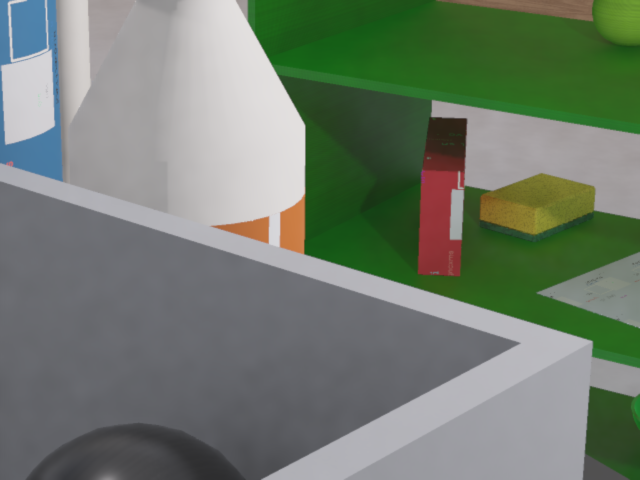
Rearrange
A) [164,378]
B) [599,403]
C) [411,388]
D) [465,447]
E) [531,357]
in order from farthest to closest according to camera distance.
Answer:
[599,403]
[164,378]
[411,388]
[531,357]
[465,447]

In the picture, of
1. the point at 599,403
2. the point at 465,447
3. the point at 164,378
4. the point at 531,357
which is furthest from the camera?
the point at 599,403

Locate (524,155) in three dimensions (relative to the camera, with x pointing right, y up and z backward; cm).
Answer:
(37.1, 15.3, -305.5)

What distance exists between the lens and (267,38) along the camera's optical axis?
1382 millimetres

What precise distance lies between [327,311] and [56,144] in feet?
0.654

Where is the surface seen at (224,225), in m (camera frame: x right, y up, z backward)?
(-0.025, 0.004, -0.432)

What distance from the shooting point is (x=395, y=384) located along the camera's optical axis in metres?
0.343

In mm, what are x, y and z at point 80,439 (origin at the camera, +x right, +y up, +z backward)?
(-50, -41, -349)

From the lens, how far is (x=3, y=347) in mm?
426

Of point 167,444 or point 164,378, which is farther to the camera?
point 164,378

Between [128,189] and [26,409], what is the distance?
2.42 inches

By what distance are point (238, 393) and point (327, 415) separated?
26 mm

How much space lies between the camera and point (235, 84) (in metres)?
0.432

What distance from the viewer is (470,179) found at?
2912 mm

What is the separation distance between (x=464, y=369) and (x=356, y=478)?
2.62 inches

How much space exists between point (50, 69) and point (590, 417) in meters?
1.140

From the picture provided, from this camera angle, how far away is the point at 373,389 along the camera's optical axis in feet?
1.138

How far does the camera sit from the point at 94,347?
0.403m

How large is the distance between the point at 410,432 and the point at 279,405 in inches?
3.45

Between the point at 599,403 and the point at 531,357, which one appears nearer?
the point at 531,357

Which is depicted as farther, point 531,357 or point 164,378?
point 164,378

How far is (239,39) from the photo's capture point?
43.7cm

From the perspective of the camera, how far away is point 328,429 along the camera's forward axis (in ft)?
1.176
